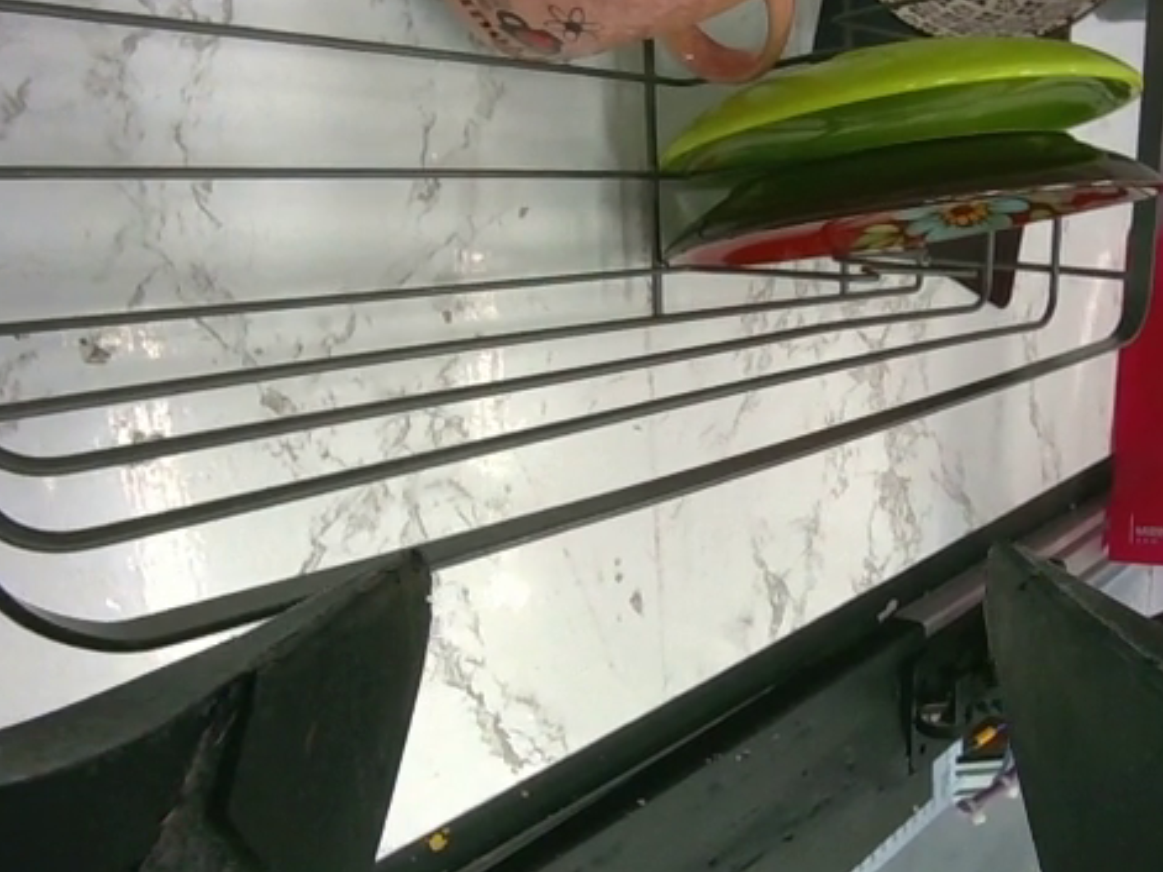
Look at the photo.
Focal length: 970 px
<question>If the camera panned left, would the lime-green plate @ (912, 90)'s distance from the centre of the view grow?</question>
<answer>yes</answer>
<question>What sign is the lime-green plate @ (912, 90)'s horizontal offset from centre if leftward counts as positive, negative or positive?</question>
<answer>negative</answer>
